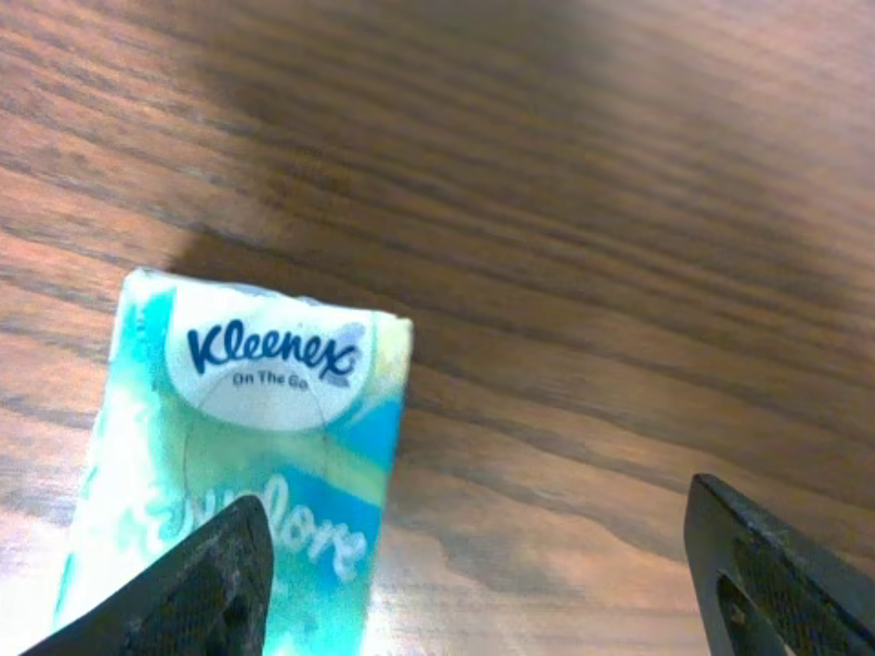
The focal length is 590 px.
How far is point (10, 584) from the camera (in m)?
0.117
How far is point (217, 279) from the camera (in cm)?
13.0
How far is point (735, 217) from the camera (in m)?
0.168
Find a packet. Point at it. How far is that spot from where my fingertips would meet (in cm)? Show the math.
Where the fingertips would meet: at (462, 542), depth ≈ 9.5 cm
Packet: at (252, 409), depth ≈ 10.0 cm
Forward = object depth − fingertip depth = 10.0 − 9.5 = 0.5 cm
Right of the fingertips ≈ -3.5 cm
Down from the fingertips ≈ -2.1 cm
Total distance = √(forward² + right² + down²) = √(0.5² + (-3.5)² + (-2.1)²) = 4.1 cm
